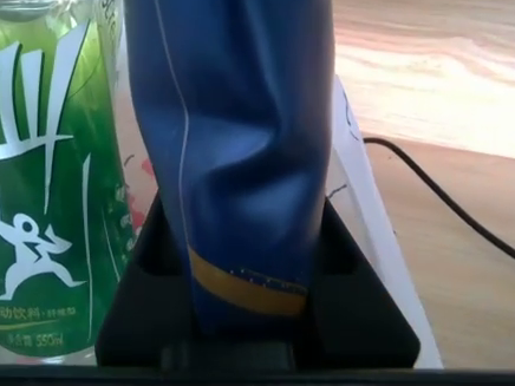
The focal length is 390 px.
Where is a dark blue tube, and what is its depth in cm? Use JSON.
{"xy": [229, 31], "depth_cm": 4.8}
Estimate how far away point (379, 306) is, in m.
0.073
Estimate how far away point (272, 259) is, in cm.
6.4
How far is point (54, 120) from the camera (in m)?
0.123
